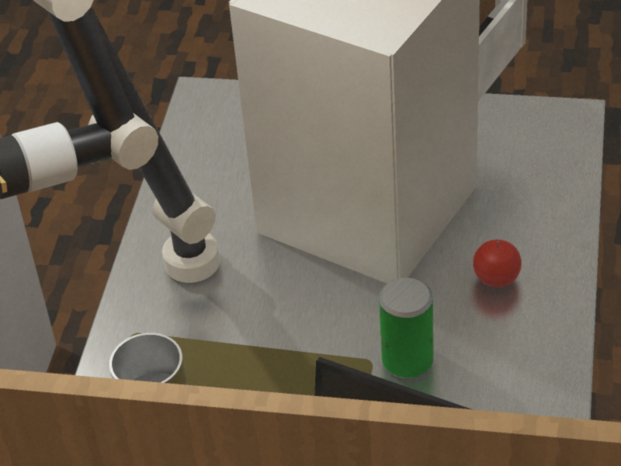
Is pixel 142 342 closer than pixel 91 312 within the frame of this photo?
Yes

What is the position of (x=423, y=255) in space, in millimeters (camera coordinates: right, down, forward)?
(153, 31, 2131)

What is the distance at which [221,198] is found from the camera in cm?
224.0

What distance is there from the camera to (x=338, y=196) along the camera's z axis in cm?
203.7

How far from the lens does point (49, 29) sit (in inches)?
145.68

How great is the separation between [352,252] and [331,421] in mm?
869

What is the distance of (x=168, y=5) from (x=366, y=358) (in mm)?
1909

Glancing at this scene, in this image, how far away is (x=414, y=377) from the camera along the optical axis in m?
1.98

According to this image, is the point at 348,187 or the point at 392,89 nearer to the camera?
the point at 392,89

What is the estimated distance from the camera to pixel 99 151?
5.940 feet

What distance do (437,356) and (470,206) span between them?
0.28m

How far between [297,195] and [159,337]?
0.28m

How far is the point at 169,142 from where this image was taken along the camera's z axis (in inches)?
91.88

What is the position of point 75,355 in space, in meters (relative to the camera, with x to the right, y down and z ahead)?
(-0.443, 0.231, 2.962)

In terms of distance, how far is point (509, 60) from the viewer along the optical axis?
2.20 meters

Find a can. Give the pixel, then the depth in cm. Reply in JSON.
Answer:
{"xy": [406, 327], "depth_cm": 190.9}

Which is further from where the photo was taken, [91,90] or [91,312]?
[91,312]

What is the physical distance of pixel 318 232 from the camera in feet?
6.92
